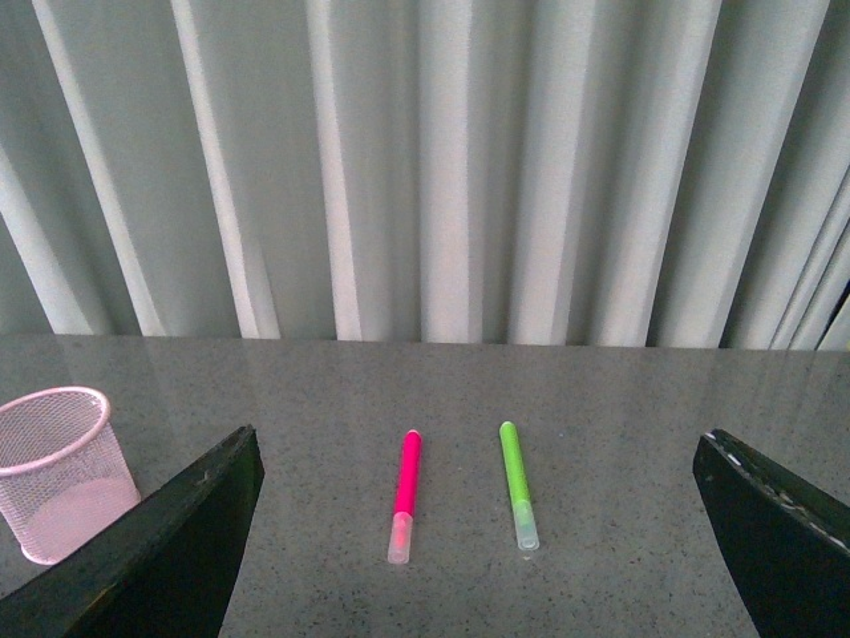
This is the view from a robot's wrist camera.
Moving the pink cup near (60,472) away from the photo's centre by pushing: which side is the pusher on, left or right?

Right.

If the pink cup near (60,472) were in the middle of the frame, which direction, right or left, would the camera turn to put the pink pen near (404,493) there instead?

Right.

